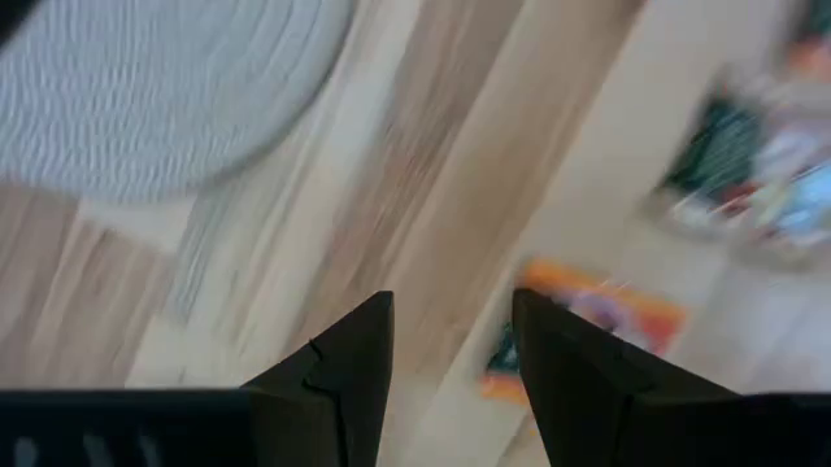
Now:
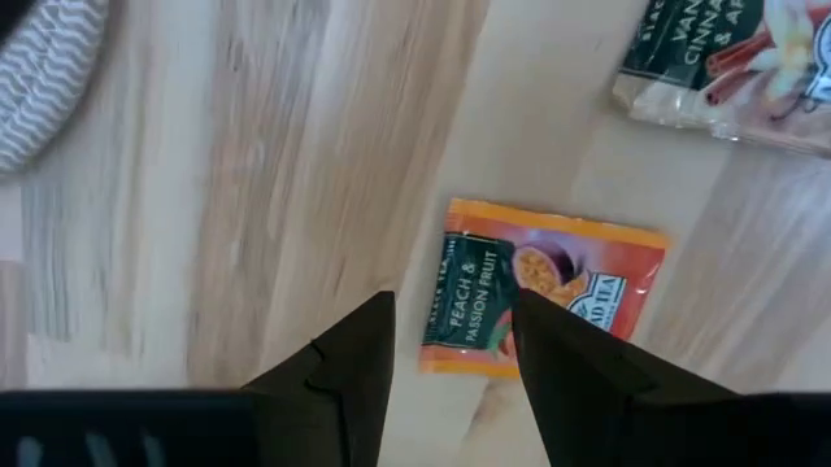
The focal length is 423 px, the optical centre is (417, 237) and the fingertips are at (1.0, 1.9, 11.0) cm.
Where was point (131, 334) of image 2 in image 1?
[242, 328]
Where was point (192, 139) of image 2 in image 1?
[345, 181]
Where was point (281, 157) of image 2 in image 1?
[409, 204]
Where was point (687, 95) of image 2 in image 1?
[704, 213]
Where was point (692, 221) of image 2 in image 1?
[702, 301]
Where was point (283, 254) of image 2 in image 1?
[389, 279]
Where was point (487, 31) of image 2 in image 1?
[576, 146]
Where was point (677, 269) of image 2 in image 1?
[688, 334]
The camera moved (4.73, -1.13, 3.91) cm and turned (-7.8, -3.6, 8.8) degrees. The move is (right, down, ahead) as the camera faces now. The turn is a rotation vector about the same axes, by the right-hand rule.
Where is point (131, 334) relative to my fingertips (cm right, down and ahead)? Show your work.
In image 1: (242, 328)
Lens distortion: small
Corrected for the turn = (242, 328) rotated by (7.8, 3.6, -8.8) degrees = (287, 290)
Shift in x = 287 - 131 = 156 px
Pixels from centre = 287 - 417 = -130 px
Depth = (focal length * move right - pixels from centre * move ahead) / shift = (423 * 4.73 - (-130) * 3.91) / 156 = (2000.79 - (-508.3)) / 156 = 2509.09 / 156 = 16.1 cm
Right of the camera = (x - centre x) * depth / focal length = (131 - 417) * 16.1 / 423 = -10.9 cm
Down from the camera = (y - centre y) * depth / focal length = (334 - 237) * 16.1 / 423 = 3.7 cm
From the fingertips = (right, down, depth) - fingertips = (-10.9, 3.7, 16.1) - (1.0, 1.9, 11.0) = (-11.9, 1.8, 5.1) cm
If I closed now, would that point be between the fingertips? no
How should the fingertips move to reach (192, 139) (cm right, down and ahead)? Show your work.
In image 1: (345, 181)
Lens distortion: small
Corrected for the turn = (345, 181) rotated by (7.8, 3.6, -8.8) degrees = (358, 132)
Shift in x = 358 - 192 = 166 px
Pixels from centre = 358 - 417 = -59 px
Depth = (focal length * move right - pixels from centre * move ahead) / shift = (423 * 4.73 - (-59) * 3.91) / 166 = (2000.79 - (-230.69)) / 166 = 2231.48 / 166 = 13.4 cm
Right of the camera = (x - centre x) * depth / focal length = (192 - 417) * 13.4 / 423 = -7.1 cm
Down from the camera = (y - centre y) * depth / focal length = (139 - 237) * 13.4 / 423 = -3.1 cm
From the fingertips = (right, down, depth) - fingertips = (-7.1, -3.1, 13.4) - (1.0, 1.9, 11.0) = (-8.1, -5.0, 2.4) cm
If I closed now, would that point be between the fingertips? no
